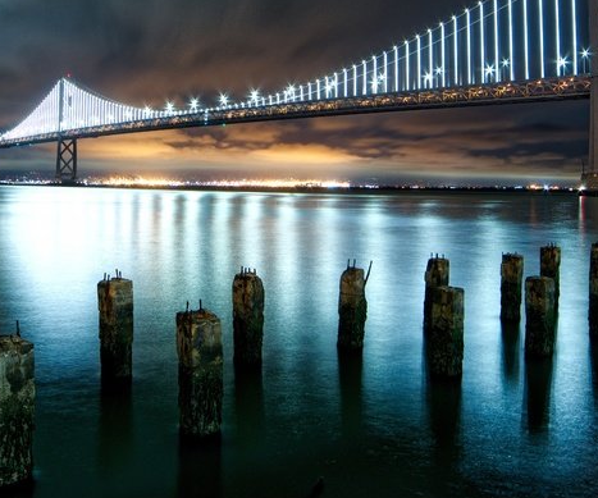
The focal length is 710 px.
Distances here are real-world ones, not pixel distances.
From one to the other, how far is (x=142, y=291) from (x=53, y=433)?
8092 mm

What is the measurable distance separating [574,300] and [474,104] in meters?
47.8

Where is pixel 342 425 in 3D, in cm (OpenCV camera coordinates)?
(35, 154, 667)

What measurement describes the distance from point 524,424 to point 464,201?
64.7m

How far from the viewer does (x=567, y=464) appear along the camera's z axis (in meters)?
6.05

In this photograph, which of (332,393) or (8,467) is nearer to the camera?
(8,467)

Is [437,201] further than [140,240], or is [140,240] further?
[437,201]

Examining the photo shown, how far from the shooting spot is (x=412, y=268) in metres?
18.3

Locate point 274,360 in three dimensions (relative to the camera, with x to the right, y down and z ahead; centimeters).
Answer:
(-32, 132, 883)

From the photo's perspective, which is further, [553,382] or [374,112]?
[374,112]

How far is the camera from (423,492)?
537 centimetres

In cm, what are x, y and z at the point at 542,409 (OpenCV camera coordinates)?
(225, 147, 733)

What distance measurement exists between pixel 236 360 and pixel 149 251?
45.6 ft

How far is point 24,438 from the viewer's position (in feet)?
15.9

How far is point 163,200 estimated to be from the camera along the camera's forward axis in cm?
6799

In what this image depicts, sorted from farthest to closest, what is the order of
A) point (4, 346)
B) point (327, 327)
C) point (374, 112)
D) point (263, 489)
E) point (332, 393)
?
point (374, 112) → point (327, 327) → point (332, 393) → point (263, 489) → point (4, 346)

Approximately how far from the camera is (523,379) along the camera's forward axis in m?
8.20

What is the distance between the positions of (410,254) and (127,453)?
659 inches

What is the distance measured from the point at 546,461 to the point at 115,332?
4.04 m

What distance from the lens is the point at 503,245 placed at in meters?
24.6

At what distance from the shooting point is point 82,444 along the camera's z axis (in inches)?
231

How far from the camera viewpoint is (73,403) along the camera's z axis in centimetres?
689

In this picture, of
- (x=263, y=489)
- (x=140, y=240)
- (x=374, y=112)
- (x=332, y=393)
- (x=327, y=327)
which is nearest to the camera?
(x=263, y=489)
